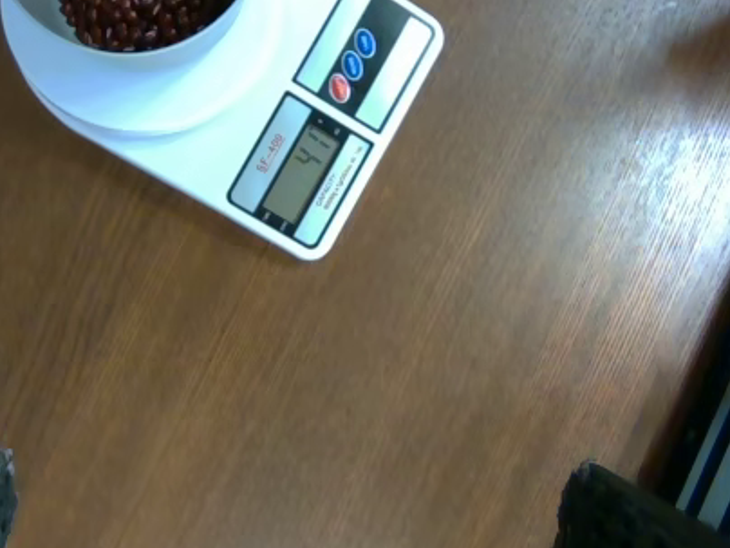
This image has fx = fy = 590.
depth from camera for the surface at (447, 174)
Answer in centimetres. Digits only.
34.6
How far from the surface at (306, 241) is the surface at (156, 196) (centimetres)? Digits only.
9.1
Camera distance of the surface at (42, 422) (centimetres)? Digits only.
30.6
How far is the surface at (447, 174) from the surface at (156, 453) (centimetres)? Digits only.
22.8
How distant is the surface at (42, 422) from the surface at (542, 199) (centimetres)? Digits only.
31.1
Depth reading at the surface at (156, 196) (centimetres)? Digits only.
32.3
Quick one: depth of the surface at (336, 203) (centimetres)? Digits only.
32.0
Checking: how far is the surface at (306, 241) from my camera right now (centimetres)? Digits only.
31.6
